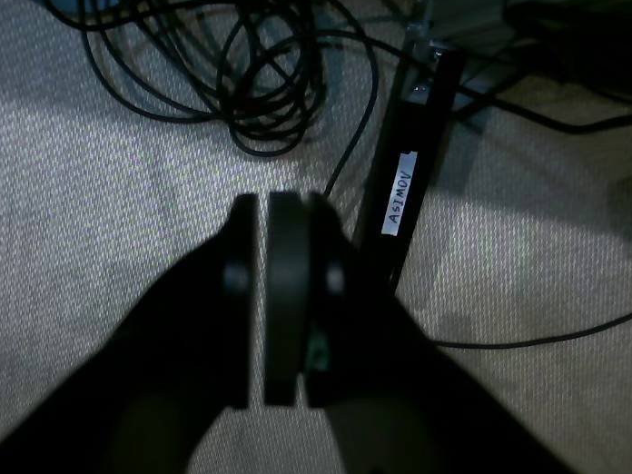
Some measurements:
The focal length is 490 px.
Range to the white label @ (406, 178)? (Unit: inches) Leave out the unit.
26.5
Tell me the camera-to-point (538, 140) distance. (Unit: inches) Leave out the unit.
29.2
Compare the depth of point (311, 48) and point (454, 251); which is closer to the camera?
point (311, 48)
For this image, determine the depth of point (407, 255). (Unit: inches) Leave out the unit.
27.9
